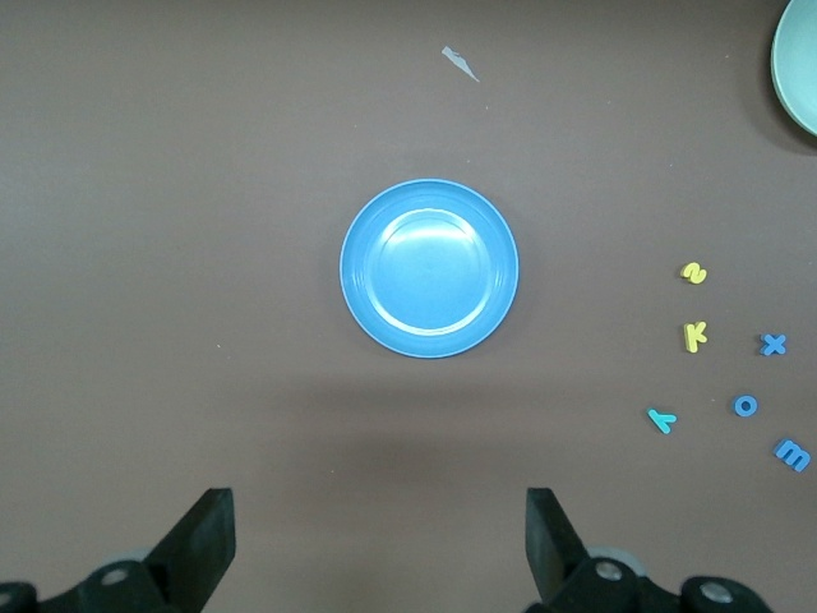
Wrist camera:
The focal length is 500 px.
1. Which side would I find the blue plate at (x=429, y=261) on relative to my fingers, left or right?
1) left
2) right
2) right
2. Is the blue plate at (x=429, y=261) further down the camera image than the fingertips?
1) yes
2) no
2) no
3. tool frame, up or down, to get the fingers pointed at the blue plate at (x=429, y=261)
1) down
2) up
2) up
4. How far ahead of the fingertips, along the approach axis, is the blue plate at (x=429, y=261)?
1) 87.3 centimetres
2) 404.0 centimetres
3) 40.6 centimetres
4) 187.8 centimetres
3) 40.6 centimetres
